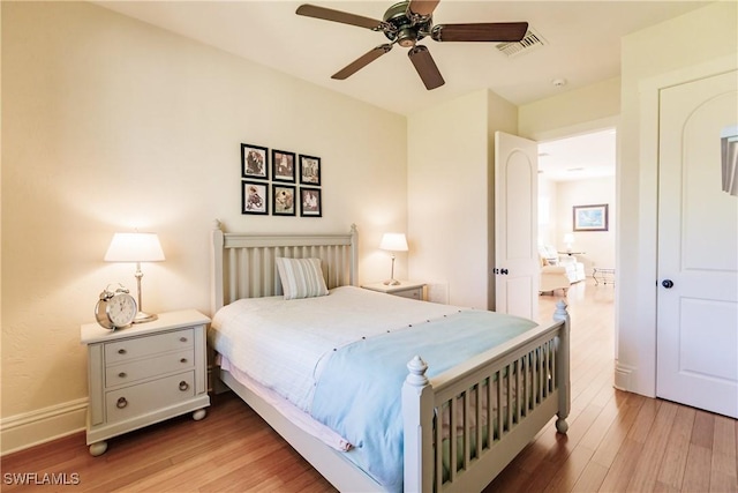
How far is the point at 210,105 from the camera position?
8.91 feet

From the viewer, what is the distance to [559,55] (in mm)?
2844

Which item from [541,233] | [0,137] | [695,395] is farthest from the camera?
[541,233]

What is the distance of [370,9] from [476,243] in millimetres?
2339

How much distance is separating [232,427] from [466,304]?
253 centimetres

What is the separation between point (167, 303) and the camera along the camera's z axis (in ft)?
8.24

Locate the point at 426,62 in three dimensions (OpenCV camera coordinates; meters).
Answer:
(0.36, -1.15, 2.09)

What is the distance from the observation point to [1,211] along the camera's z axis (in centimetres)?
195

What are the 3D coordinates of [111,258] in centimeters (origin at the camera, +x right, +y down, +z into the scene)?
(-158, 7, 205)

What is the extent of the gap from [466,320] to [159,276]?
7.22 ft

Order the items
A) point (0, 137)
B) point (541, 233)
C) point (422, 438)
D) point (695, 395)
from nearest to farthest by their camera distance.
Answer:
1. point (422, 438)
2. point (0, 137)
3. point (695, 395)
4. point (541, 233)

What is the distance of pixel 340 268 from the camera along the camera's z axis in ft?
11.5

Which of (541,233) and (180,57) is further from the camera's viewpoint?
(541,233)

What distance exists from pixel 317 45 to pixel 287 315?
2111 millimetres

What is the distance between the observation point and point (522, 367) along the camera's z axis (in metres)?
1.73

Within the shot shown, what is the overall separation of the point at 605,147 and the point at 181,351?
22.9 feet

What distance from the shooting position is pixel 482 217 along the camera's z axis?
3527 millimetres

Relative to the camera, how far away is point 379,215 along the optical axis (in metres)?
3.99

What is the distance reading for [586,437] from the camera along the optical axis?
6.63 feet

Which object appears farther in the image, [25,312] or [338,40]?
[338,40]

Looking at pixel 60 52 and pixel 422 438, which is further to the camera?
pixel 60 52

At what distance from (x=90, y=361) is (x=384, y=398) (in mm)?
1752

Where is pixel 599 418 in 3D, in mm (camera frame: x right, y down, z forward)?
(1532, 1144, 2229)
